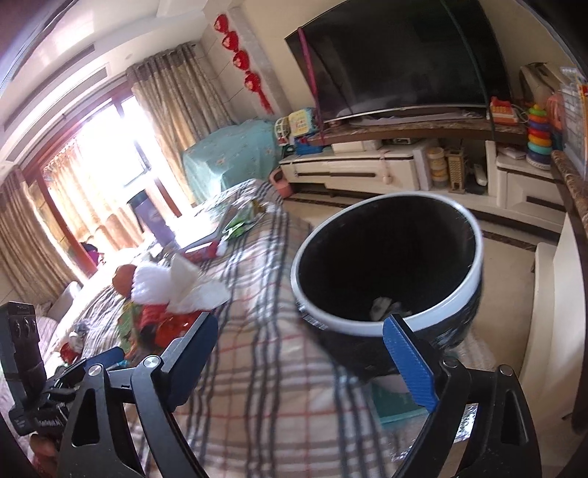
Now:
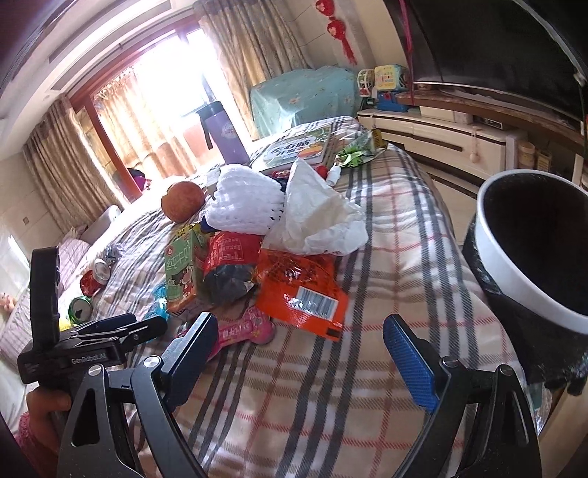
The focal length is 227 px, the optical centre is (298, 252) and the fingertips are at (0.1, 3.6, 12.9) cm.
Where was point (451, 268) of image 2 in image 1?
[270, 305]
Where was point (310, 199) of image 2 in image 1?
[181, 281]
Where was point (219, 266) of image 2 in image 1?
[145, 326]
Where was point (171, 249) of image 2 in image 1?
[120, 320]
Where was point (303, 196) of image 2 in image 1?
[176, 280]
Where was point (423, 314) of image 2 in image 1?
[250, 338]
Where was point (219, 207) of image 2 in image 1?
[136, 292]
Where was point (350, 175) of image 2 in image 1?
[234, 245]
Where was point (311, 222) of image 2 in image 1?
[182, 295]
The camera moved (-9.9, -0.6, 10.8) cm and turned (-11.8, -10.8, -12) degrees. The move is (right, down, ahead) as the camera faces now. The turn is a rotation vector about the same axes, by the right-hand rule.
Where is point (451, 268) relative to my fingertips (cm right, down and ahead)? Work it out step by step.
Same point in image 1: (270, 305)
Lens distortion: too large to triangulate
Depth ~ 13.4 cm
Right of the camera ~ 10.8 cm
Down from the camera ~ 1.1 cm
From the fingertips = (right, down, depth) - fingertips = (10.8, 1.1, 13.4) - (0.1, 3.6, 12.9) = (10.7, -2.5, 0.5) cm
Would the fingertips close on that exact spot? no
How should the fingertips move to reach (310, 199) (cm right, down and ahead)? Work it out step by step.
Same point in image 1: (181, 281)
Lens distortion: too large to triangulate
Depth ~ 15.9 cm
Right of the camera = (x - centre x) * depth / focal length = (310 - 298) * 15.9 / 227 = 0.8 cm
Down from the camera = (y - centre y) * depth / focal length = (199 - 252) * 15.9 / 227 = -3.7 cm
From the fingertips = (right, down, depth) - fingertips = (0.8, -3.7, 15.9) - (0.1, 3.6, 12.9) = (0.7, -7.3, 3.0) cm
Would the fingertips close on that exact spot? no
